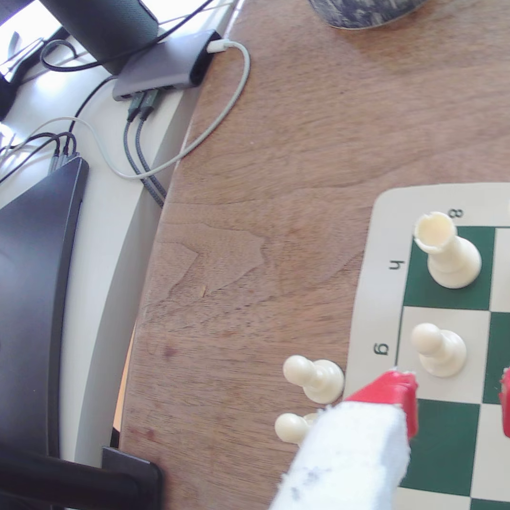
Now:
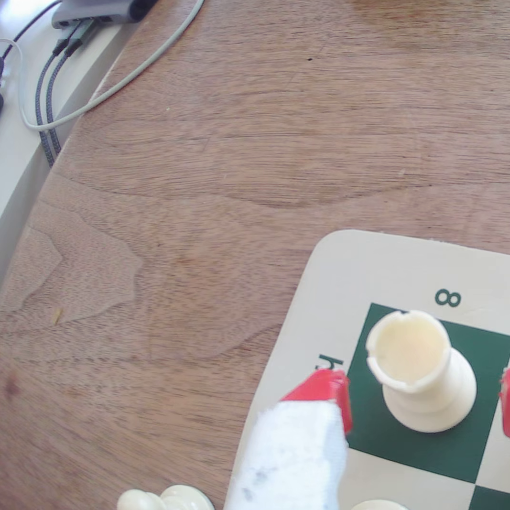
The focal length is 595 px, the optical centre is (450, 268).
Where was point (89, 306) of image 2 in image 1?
[229, 277]
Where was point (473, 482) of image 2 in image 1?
[488, 309]
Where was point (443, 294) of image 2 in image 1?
[453, 212]
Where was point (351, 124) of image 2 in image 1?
[379, 128]
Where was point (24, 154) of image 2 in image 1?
[130, 197]
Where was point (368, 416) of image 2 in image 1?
[423, 286]
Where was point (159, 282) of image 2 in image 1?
[279, 248]
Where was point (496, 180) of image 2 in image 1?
[471, 143]
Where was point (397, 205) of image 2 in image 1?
[417, 169]
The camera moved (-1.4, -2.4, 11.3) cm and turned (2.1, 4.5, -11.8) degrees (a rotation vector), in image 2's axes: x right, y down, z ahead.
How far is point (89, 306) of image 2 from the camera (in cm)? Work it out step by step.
Same point in image 1: (229, 277)
Lens distortion: too large to triangulate
Depth by eye ≈ 16.1 cm
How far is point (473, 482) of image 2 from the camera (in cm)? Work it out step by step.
Same point in image 1: (488, 309)
Lens distortion: too large to triangulate
Depth by eye ≈ 12.9 cm
